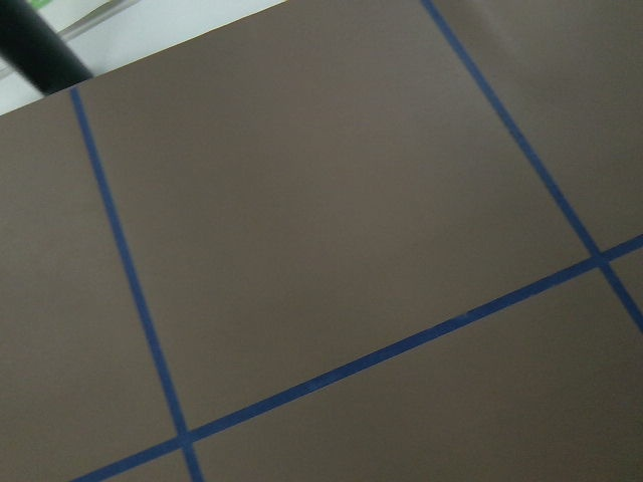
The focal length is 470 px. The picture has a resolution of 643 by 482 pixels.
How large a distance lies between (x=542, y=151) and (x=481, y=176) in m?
0.065

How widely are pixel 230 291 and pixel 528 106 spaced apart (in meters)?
0.347

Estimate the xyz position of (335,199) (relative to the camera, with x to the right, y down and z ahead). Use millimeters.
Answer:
(13, -43, 457)

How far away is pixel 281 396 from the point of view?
40.5 centimetres

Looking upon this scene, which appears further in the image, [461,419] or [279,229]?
[279,229]

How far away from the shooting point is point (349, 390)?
15.82 inches

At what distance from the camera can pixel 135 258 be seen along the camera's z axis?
0.455 meters

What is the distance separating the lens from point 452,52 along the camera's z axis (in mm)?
497

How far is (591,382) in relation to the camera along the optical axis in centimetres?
38.9

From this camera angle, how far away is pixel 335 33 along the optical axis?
0.516m

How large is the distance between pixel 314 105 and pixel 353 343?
248 millimetres

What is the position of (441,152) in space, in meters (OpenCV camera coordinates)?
(0.118, -0.091, 0.463)

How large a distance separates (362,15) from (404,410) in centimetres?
41.6

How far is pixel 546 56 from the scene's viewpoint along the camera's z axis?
0.486m

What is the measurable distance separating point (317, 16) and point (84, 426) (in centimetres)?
47.8

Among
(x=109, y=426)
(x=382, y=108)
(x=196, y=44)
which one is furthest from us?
(x=196, y=44)

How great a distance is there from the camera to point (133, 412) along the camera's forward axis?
1.351 feet

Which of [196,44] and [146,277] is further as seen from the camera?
[196,44]

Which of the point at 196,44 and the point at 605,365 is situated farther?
the point at 196,44

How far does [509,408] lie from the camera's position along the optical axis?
38.9 centimetres

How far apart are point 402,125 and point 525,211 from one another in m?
0.147

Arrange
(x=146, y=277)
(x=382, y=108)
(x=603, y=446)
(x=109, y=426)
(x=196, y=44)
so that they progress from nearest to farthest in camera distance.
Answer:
1. (x=603, y=446)
2. (x=109, y=426)
3. (x=146, y=277)
4. (x=382, y=108)
5. (x=196, y=44)

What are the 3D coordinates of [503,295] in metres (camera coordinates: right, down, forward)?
(0.162, 0.046, 0.417)
